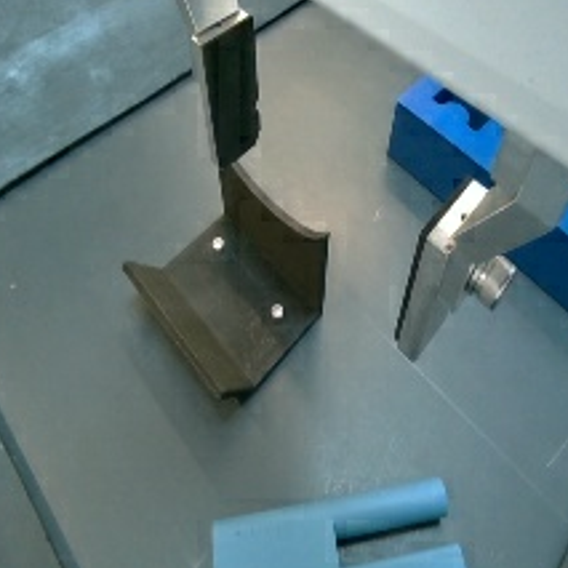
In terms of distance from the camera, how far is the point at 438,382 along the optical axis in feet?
1.038

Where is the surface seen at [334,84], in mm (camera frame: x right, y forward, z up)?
(60, 493, 176)

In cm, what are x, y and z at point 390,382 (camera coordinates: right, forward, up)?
(8.3, 31.7, -5.7)

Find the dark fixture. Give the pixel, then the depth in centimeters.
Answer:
[230, 300], 34.6 centimeters

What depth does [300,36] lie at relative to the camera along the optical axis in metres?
0.541

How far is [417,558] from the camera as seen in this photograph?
24.3 cm

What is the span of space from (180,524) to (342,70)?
0.413m

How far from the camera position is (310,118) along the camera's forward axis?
46.4 cm

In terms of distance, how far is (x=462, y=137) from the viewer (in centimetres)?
37.1

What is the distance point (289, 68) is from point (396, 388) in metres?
0.330

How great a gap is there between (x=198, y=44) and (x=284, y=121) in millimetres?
327

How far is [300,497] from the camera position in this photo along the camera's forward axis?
27.9 centimetres

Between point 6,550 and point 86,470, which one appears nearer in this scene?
point 6,550

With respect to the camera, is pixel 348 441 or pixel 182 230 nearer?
pixel 348 441

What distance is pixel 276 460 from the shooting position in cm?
29.2

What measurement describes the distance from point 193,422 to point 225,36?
21.6cm

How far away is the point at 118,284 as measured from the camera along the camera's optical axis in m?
0.364

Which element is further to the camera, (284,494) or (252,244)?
(252,244)
